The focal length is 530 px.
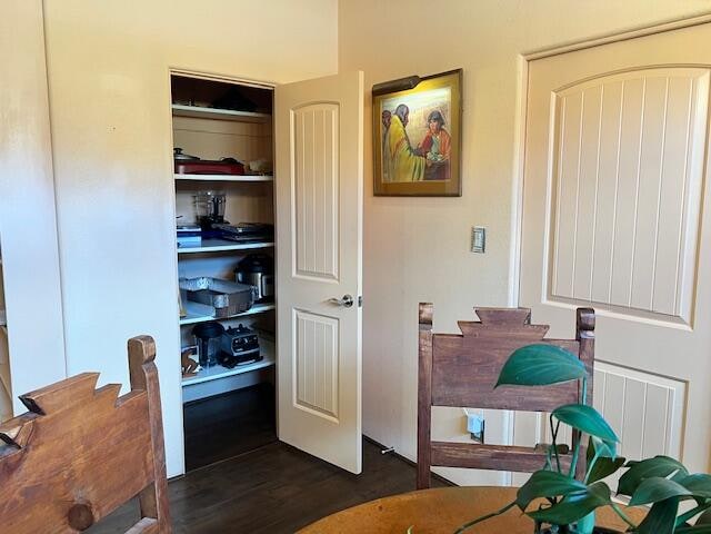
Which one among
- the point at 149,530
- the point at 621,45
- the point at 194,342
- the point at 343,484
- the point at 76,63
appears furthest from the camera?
the point at 194,342

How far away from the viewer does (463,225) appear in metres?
2.41

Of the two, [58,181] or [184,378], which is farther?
[184,378]

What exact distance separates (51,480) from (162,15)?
7.22ft

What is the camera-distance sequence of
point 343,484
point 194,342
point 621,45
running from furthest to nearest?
point 194,342 → point 343,484 → point 621,45

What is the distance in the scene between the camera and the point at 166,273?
8.31 feet

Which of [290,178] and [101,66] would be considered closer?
[101,66]

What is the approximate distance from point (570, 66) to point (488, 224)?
2.25ft

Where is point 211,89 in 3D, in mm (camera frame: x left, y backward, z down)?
(977, -3629, -1204)

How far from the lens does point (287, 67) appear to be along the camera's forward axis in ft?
9.36

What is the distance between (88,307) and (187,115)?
1.59 metres

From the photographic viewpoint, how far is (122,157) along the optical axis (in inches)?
92.8

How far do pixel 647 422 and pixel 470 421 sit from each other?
756 millimetres

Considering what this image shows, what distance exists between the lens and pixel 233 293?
306 cm

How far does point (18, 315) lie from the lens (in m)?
2.16

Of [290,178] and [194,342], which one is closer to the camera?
[290,178]

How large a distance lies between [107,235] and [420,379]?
1665mm

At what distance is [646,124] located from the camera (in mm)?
1819

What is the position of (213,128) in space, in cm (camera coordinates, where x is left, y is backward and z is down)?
(95, -359, -93)

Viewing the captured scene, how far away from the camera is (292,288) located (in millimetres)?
2885

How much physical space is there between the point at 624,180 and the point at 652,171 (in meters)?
0.10

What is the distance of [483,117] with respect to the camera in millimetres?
2299

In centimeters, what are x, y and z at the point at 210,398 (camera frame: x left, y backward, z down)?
(102, -375, 92)
